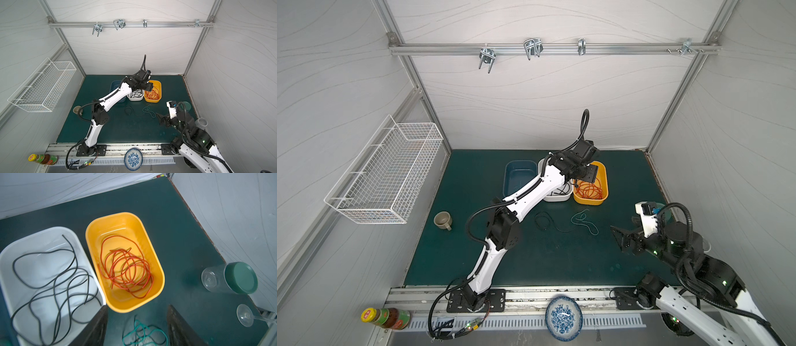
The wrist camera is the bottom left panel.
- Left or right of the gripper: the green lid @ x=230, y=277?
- right
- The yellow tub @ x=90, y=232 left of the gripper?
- yes
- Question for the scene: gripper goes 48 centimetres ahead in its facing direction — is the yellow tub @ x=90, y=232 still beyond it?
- no
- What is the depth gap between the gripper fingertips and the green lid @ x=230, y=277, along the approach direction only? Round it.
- 14 centimetres
